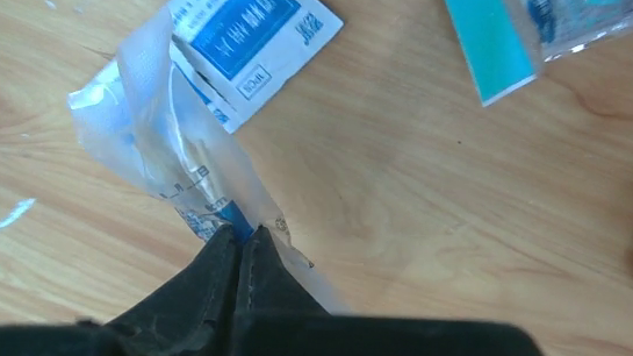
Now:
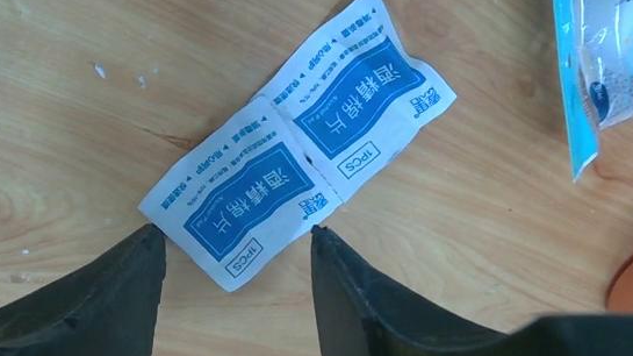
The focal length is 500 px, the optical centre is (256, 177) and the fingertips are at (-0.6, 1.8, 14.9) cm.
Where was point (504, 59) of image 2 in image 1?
out of view
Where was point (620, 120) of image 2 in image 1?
[591, 40]
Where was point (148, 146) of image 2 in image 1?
[90, 60]
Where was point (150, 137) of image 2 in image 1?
[90, 54]
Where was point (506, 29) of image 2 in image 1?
out of view
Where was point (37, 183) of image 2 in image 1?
[24, 85]
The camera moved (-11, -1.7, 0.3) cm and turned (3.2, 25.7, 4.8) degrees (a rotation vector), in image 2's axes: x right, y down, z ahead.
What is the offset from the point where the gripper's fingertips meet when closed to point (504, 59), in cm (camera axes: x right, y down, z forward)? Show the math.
In image 1: out of view, so can't triangulate
Depth by eye ≈ 16.4 cm
Right of the camera = (x − centre x) × depth / focal length = (504 − 256) × 16.4 / 500 = 8.1 cm
Down from the camera = (y − centre y) × depth / focal length = (59 − 177) × 16.4 / 500 = -3.9 cm
Offset = (right, down, depth) − fingertips = (8.1, -3.9, 16.4) − (-0.6, 1.8, 14.9) = (8.7, -5.7, 1.5) cm
Between the fingers? no
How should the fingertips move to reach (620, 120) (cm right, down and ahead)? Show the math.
In image 1: (591, 40)
Lens distortion: small
Corrected for the turn = (591, 40) rotated by (-3.2, -25.7, -4.8) degrees = (317, 74)
Parallax in x = 317 − 620 = -303 px
Pixels from centre = 317 − 256 = 61 px
Depth = (focal length × move right − pixels from centre × move ahead) / parallax = (500 × (-11) − 61 × 0.3) / (-303) = (-5500 − 18.3) / (-303) = -5518.3 / (-303) = 18.2 cm
Right of the camera ≈ 13.4 cm
Down from the camera ≈ -2.1 cm
Offset = (right, down, depth) − fingertips = (13.4, -2.1, 18.2) − (-0.6, 1.8, 14.9) = (14.0, -3.9, 3.3) cm
Between the fingers? no
